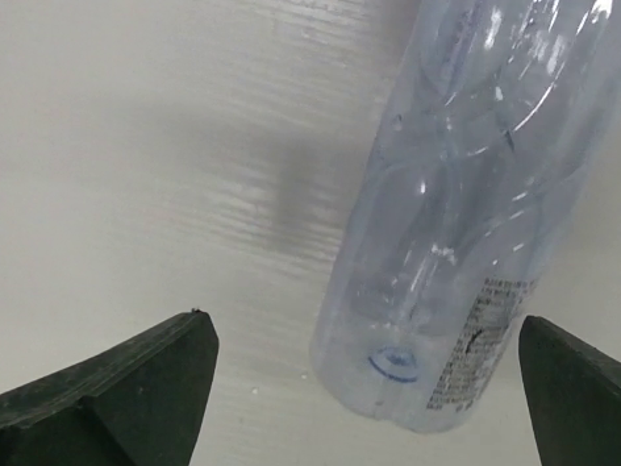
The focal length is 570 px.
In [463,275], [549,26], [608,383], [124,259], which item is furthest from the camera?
[124,259]

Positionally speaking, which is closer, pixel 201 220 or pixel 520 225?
pixel 520 225

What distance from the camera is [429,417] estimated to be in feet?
0.695

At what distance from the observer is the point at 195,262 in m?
0.207

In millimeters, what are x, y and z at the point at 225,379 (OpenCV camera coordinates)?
(-32, 57, 223)

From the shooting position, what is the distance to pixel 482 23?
16.3 cm

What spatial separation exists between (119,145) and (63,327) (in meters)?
0.077

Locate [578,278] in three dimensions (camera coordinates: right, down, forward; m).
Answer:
(0.092, 0.015, 0.185)

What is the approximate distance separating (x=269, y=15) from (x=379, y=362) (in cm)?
12.1

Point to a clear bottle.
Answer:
[475,177]

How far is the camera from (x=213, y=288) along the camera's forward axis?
21.0 centimetres

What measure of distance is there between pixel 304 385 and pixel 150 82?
11.9 centimetres

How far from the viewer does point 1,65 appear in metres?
0.194

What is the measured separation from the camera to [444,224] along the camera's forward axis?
18.3cm

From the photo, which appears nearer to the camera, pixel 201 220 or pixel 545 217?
pixel 545 217

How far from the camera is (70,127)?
197mm

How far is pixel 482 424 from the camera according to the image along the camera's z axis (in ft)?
0.696

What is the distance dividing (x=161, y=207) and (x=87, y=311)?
53mm
